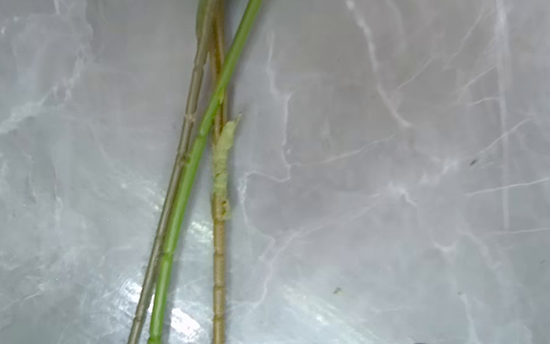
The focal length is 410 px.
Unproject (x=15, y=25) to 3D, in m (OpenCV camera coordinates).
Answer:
(-0.114, -0.062, 0.185)

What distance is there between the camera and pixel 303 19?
0.182m

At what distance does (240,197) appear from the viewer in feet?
0.624

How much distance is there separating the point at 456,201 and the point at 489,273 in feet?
0.121

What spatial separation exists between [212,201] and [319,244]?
5.3 centimetres

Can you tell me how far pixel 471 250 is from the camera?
19.1 centimetres

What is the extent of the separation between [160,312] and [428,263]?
0.124 m

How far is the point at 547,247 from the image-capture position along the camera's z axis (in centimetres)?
19.0

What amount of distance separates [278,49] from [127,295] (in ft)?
0.410

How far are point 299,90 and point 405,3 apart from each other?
63mm

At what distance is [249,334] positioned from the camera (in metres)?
0.196

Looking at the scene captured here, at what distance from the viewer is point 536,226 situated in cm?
18.9

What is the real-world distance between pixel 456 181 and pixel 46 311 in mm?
196

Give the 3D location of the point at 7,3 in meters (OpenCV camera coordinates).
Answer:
(-0.118, -0.071, 0.184)

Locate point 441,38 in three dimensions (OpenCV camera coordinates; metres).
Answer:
(0.079, -0.059, 0.182)

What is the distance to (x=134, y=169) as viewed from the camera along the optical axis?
7.47 inches

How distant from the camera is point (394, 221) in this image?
7.48 inches

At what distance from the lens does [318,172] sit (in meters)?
0.189
